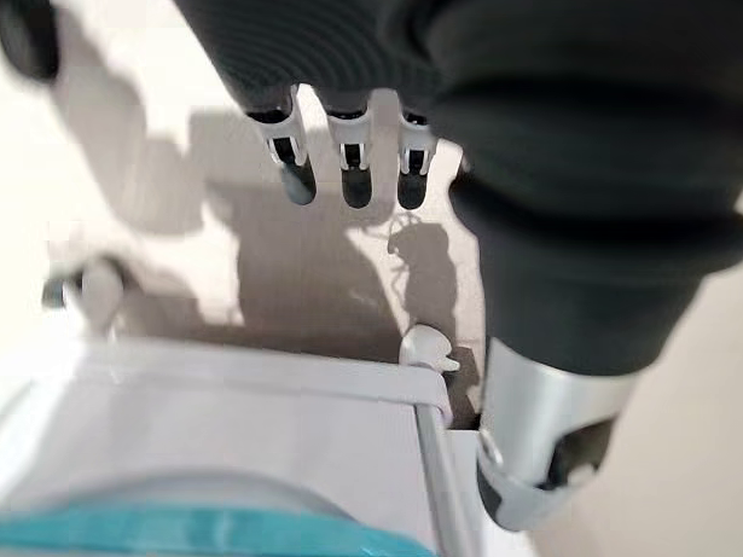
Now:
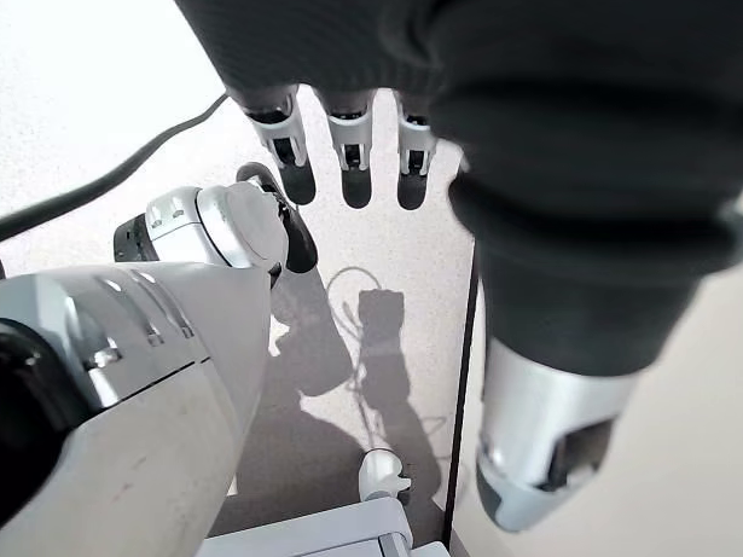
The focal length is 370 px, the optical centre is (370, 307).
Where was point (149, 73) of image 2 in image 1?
out of view
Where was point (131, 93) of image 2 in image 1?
out of view
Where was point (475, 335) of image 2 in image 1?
hidden
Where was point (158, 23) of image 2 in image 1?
out of view
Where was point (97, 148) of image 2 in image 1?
out of view
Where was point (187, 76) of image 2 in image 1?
out of view
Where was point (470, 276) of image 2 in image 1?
hidden
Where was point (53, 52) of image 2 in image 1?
out of view
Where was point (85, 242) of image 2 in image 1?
out of view
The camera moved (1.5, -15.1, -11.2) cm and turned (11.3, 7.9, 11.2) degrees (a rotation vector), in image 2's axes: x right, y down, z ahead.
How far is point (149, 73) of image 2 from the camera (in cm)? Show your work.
In image 1: out of view, so can't triangulate
Depth ≈ 56.2 cm
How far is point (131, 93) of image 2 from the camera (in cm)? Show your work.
In image 1: out of view, so can't triangulate
Depth ≈ 56.3 cm
